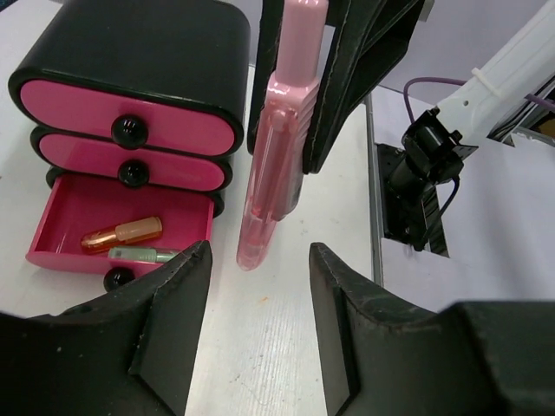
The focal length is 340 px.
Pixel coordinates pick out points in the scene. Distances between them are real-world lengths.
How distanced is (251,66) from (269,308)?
49.2 cm

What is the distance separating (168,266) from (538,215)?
762 mm

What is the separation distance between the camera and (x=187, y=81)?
29.9cm

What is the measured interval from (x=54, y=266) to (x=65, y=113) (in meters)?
0.16

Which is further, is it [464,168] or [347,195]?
[464,168]

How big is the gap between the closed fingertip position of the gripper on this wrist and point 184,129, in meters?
0.19

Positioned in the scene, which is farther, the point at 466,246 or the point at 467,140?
the point at 466,246

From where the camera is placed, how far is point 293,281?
42.4cm

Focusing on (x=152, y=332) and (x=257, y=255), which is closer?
(x=152, y=332)

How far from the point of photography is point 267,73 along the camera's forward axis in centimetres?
10.3

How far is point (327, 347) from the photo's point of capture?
0.323 ft

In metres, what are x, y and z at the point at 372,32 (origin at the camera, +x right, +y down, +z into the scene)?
(0.032, -0.057, 0.108)

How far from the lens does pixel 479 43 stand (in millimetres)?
645

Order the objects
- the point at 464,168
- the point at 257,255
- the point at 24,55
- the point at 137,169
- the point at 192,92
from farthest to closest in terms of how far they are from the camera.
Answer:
the point at 464,168 → the point at 24,55 → the point at 137,169 → the point at 192,92 → the point at 257,255

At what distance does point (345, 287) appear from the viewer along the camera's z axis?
0.09 m

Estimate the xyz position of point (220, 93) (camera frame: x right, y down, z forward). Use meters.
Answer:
(-0.045, -0.105, 0.302)

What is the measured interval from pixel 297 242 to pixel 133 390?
39.2 cm

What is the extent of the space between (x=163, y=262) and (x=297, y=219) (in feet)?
0.64

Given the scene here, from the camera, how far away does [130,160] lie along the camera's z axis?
0.33 metres

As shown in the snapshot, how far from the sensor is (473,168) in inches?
26.27

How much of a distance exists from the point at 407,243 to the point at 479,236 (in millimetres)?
158

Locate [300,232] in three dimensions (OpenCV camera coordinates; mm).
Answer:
(40, 30, 469)

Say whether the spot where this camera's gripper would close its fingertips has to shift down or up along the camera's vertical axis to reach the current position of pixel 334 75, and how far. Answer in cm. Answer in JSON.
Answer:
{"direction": "up", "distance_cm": 5.5}

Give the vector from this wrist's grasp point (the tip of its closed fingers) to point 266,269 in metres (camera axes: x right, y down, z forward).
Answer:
(0.000, 0.055, 0.274)

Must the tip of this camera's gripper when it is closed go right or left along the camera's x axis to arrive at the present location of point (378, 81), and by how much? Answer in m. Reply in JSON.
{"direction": "right", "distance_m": 0.048}

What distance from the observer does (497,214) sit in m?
0.61

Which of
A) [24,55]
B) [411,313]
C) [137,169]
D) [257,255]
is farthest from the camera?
[24,55]
